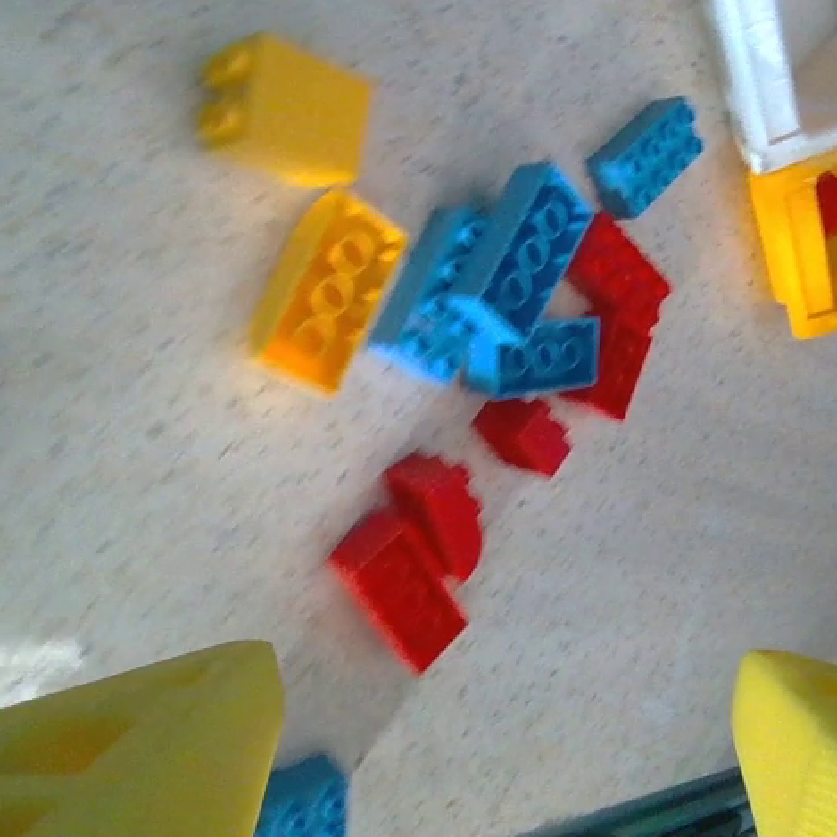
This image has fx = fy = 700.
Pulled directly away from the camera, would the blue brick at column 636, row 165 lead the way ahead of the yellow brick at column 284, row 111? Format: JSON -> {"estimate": "yes"}
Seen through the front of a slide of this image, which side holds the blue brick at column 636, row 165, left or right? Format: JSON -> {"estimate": "right"}
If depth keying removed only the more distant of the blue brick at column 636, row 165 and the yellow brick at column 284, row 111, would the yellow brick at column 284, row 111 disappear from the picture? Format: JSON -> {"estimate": "no"}
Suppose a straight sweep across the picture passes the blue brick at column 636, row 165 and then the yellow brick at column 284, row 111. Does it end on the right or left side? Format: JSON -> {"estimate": "left"}
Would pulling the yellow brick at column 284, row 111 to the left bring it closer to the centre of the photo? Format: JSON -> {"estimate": "no"}
